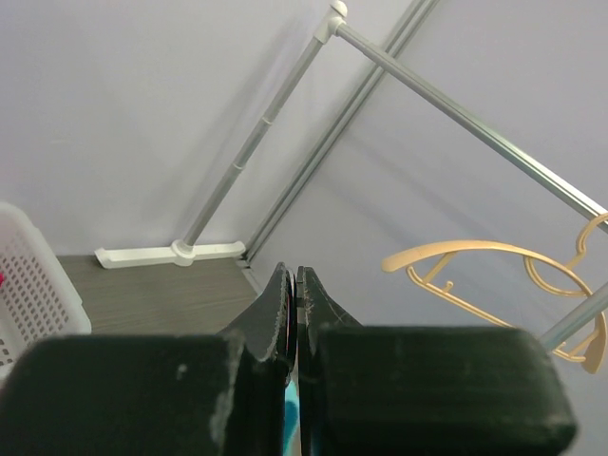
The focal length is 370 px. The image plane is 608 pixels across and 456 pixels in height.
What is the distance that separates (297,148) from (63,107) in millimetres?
478

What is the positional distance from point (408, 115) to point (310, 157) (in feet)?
0.80

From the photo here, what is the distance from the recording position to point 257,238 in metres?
0.99

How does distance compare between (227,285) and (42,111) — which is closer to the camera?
(42,111)

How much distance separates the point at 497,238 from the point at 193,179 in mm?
577

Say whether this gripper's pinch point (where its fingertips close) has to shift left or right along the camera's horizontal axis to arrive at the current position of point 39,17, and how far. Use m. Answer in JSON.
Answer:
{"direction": "left", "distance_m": 0.290}

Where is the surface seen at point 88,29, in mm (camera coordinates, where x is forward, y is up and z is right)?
(443, 240, -260)

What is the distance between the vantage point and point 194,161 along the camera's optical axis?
0.69 m

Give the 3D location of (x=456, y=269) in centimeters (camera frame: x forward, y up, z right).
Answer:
(71.4, -7.6, 29.1)

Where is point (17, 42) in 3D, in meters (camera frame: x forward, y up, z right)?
(0.410, 0.209, -0.319)

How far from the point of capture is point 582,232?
1.409 ft

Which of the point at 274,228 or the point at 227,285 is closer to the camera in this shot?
the point at 227,285

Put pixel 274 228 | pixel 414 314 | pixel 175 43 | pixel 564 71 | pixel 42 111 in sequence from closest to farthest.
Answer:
pixel 42 111
pixel 175 43
pixel 564 71
pixel 414 314
pixel 274 228

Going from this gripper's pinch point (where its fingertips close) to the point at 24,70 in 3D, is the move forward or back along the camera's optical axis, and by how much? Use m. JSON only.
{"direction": "forward", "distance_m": 0.282}

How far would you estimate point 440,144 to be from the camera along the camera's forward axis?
736 mm

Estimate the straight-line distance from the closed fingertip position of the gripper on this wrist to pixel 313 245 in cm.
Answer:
75.9

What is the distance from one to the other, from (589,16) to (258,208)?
722 millimetres

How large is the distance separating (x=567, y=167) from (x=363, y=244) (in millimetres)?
400

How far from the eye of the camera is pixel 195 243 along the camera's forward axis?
0.85m

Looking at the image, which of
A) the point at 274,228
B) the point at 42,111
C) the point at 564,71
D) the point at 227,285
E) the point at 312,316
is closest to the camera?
the point at 312,316

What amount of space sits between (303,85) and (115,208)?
16.47 inches

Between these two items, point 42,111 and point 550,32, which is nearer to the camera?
point 42,111

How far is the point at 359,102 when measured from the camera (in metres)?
0.83

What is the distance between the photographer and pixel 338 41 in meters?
0.71

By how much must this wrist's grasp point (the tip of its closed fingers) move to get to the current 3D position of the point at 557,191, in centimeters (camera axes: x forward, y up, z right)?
(30.4, 6.6, 31.3)

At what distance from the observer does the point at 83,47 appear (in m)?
0.45

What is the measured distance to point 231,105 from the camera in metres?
0.65
